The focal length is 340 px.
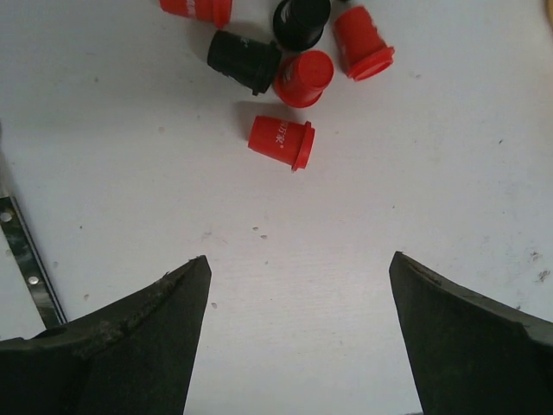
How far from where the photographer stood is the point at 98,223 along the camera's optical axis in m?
0.243

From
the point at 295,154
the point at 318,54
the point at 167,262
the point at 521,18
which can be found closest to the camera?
the point at 318,54

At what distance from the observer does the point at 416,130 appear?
0.923ft

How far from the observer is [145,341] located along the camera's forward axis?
85mm

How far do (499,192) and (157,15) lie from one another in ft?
1.053

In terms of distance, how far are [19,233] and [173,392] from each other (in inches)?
7.41

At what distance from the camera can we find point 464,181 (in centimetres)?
30.1

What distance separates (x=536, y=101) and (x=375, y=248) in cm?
19.7

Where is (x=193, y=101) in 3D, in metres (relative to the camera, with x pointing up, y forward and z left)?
(0.077, 0.241, 0.059)

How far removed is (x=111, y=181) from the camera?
0.239 m

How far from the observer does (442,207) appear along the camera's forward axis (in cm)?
30.1

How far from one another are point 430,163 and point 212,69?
19.5 cm

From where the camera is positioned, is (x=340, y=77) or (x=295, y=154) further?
(x=340, y=77)

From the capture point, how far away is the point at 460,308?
8.8cm

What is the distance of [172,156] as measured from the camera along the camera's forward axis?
24.5cm

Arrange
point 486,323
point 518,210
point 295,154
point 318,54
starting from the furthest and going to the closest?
point 518,210, point 295,154, point 318,54, point 486,323

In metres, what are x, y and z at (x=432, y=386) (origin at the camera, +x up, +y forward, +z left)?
(-0.055, 0.103, -0.048)

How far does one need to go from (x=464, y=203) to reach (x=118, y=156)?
29.2 cm

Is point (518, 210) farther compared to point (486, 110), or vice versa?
point (518, 210)

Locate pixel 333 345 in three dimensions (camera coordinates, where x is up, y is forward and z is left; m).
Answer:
(-0.124, 0.305, -0.051)

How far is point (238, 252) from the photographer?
27.0 cm

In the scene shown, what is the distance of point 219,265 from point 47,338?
0.203 metres

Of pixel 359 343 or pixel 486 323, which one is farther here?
pixel 359 343
